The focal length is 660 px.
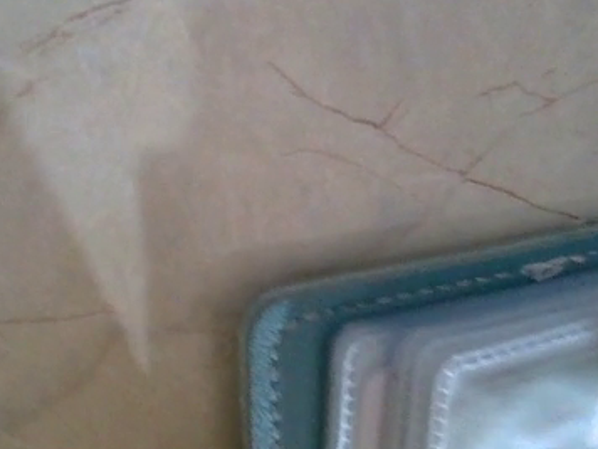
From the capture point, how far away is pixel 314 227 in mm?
83

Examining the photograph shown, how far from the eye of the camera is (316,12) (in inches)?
2.92

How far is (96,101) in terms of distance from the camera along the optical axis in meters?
0.067

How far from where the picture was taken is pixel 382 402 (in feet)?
0.270

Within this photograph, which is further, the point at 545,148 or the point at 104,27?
the point at 545,148

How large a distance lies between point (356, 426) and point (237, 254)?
2.6 centimetres

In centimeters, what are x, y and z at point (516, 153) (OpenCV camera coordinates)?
(2.8, -0.9, 9.2)

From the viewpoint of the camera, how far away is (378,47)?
0.258 ft

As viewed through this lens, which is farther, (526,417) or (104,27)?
(526,417)

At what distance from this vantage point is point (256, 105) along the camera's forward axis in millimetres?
75

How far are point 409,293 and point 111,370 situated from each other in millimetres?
38

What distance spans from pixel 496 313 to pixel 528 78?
0.030 m

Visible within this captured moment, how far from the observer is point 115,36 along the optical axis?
6.6cm

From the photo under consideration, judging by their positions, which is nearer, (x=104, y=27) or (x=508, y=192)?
(x=104, y=27)

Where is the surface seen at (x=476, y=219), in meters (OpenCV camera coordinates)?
(0.023, 0.000, 0.093)

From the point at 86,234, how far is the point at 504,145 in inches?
2.15

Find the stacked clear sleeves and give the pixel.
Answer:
(484, 438)

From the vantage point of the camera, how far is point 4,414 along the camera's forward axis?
7.3 cm
